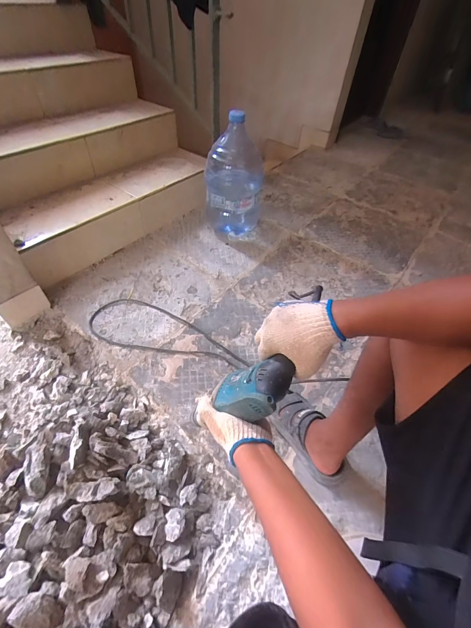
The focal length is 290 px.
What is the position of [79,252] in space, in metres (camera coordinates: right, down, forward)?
(-0.591, -0.234, 1.102)

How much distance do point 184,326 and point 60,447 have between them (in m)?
0.477

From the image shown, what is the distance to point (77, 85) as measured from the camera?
4.210 ft

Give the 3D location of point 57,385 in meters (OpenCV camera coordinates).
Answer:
(-0.507, 0.205, 0.828)

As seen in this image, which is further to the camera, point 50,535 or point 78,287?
point 78,287

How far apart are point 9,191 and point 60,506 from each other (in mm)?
1057

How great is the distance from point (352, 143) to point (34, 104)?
2.175m

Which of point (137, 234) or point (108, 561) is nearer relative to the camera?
point (108, 561)

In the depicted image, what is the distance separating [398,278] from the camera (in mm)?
1259

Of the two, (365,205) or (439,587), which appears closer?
(439,587)

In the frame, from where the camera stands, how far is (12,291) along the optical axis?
0.858 m

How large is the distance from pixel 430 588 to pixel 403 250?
1.390m

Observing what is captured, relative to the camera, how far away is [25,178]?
1.090 metres

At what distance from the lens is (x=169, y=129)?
141.9 centimetres

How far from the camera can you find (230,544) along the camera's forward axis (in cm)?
62.5

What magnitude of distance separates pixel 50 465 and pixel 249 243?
1067 mm

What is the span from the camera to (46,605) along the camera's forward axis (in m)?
0.529

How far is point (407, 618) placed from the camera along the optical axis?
12.27 inches

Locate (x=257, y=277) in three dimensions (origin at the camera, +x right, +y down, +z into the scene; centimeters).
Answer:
(8.8, -15.0, 118.7)

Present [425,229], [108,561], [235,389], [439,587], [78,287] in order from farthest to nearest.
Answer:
[425,229], [78,287], [108,561], [235,389], [439,587]

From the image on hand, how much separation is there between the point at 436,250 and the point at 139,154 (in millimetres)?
1508

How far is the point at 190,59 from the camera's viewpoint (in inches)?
44.07

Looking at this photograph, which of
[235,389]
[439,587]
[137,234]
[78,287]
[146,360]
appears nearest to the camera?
[439,587]
